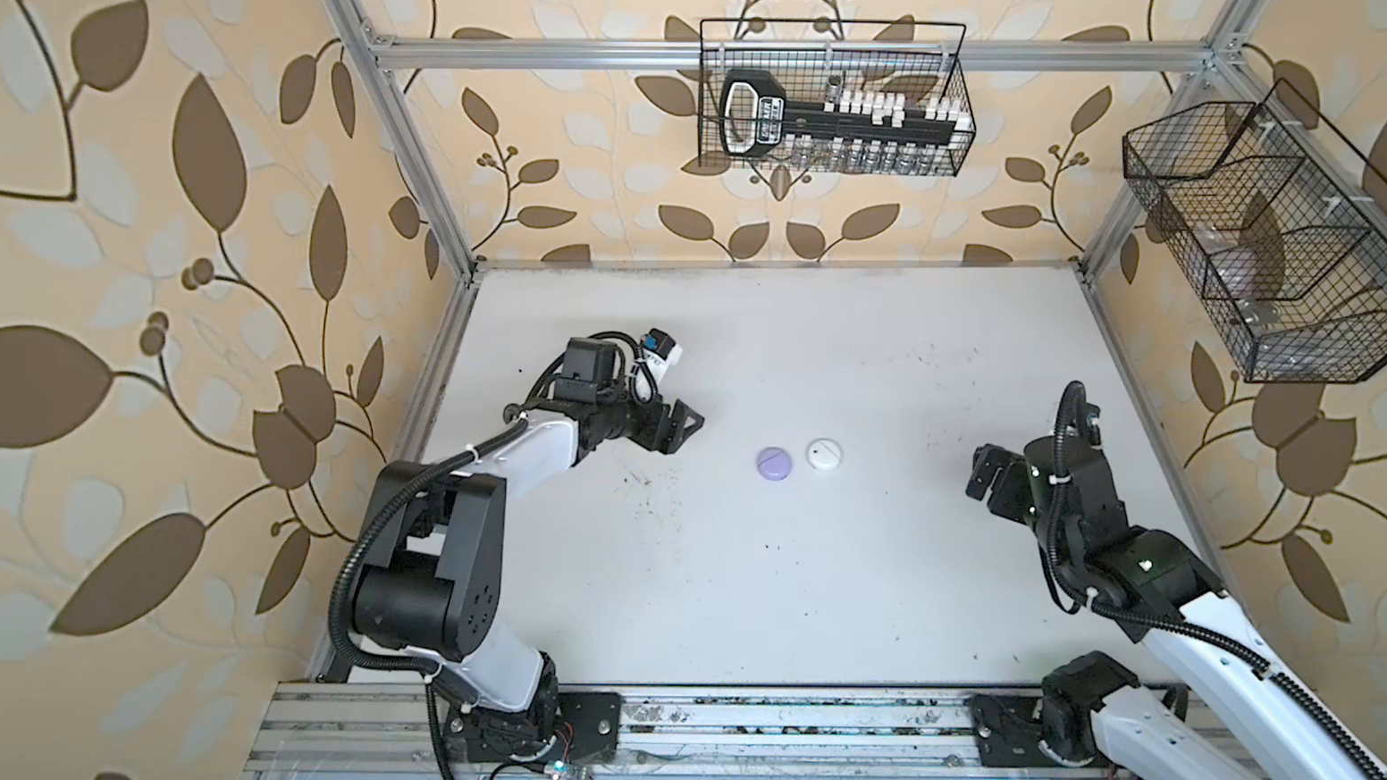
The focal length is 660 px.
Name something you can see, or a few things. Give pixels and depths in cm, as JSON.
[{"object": "black tool with white parts", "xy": [758, 113], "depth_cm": 84.7}, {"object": "aluminium frame back bar", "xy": [382, 53], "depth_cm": 93.2}]
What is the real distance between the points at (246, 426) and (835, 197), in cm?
89.4
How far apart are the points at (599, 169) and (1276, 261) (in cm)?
95.6
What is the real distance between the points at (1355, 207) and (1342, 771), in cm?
56.1
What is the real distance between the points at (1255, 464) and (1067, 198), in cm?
50.2
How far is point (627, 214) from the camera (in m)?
1.18
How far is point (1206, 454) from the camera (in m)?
0.97
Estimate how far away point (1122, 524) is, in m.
0.58
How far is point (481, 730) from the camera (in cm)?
69.1
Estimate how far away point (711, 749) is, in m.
0.74
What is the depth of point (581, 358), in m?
0.75
